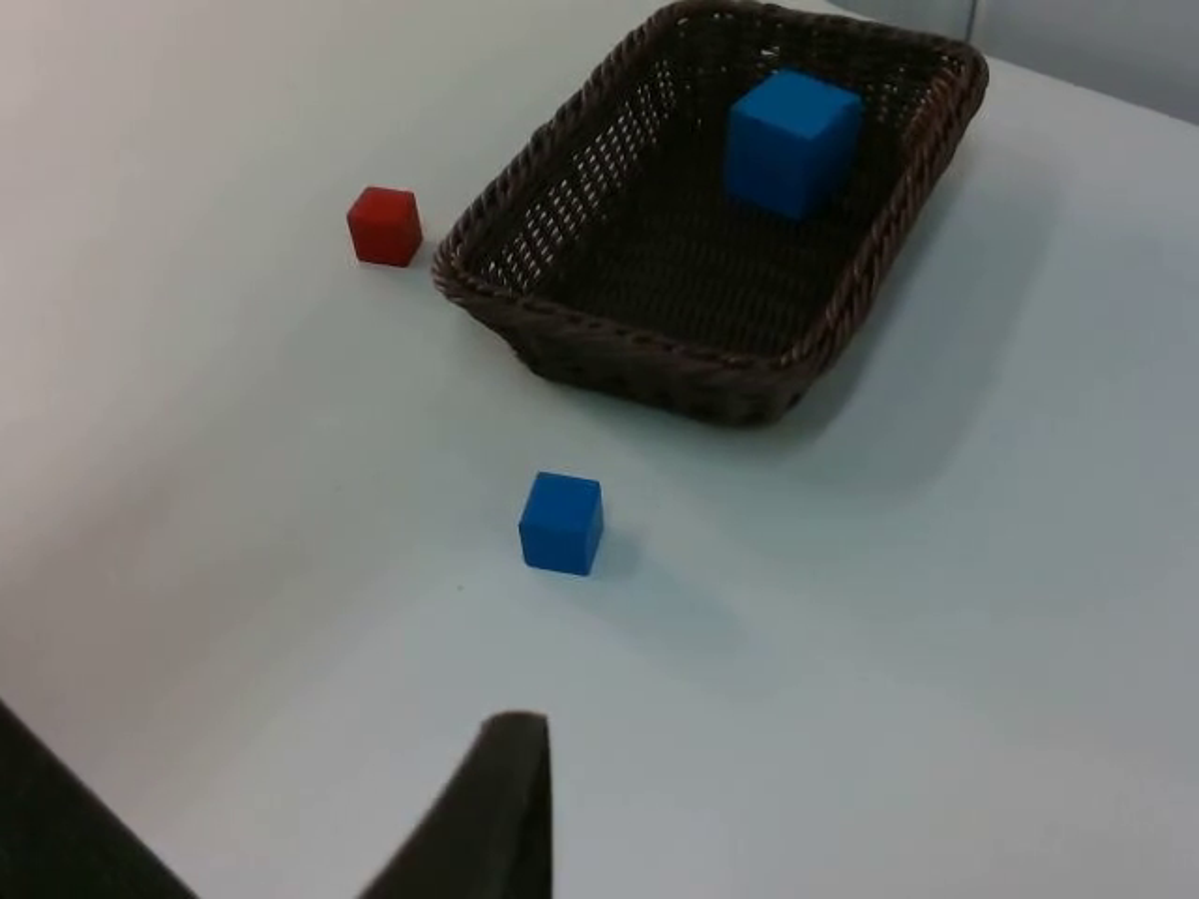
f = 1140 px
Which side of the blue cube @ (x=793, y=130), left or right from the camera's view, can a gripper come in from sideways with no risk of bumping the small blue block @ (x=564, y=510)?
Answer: right
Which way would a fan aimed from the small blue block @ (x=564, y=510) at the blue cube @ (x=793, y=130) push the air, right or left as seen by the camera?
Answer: right
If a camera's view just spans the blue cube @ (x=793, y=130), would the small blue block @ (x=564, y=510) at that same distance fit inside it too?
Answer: yes
